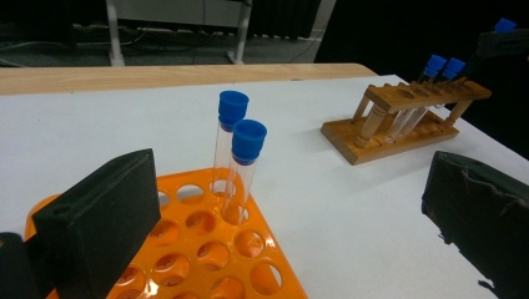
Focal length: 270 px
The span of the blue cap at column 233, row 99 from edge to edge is 0.6 in.
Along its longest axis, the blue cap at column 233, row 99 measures 0.9 in.
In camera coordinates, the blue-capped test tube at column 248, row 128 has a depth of 5.3 in.
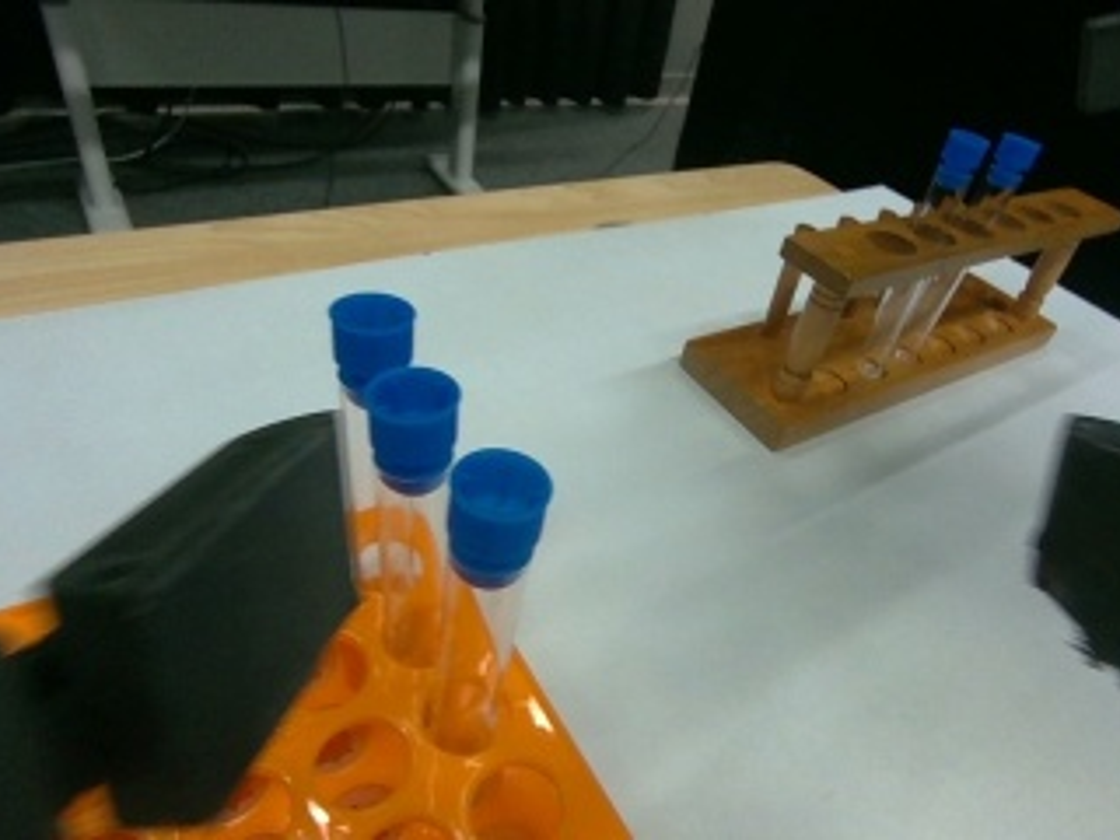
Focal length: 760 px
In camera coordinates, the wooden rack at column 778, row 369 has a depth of 13.0 in.
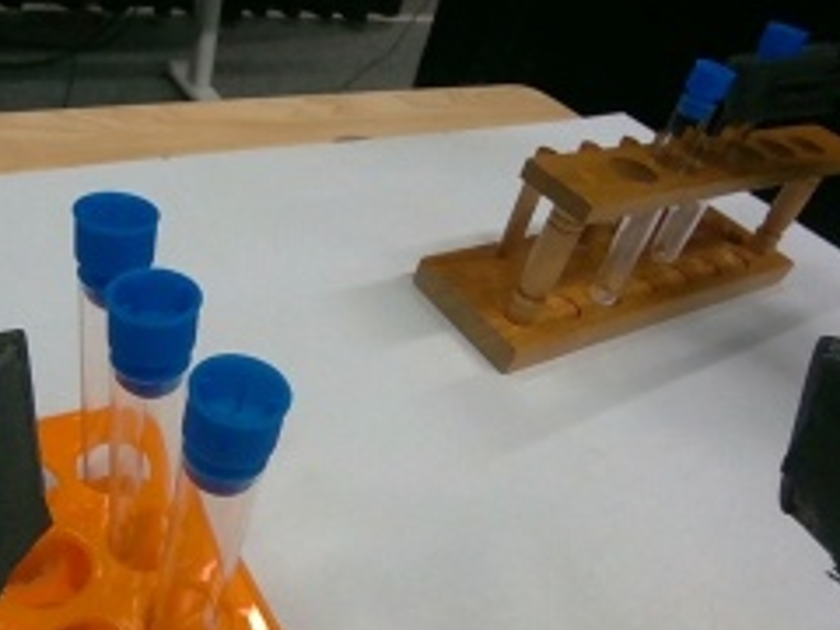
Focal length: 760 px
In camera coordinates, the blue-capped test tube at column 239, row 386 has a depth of 4.8 in.
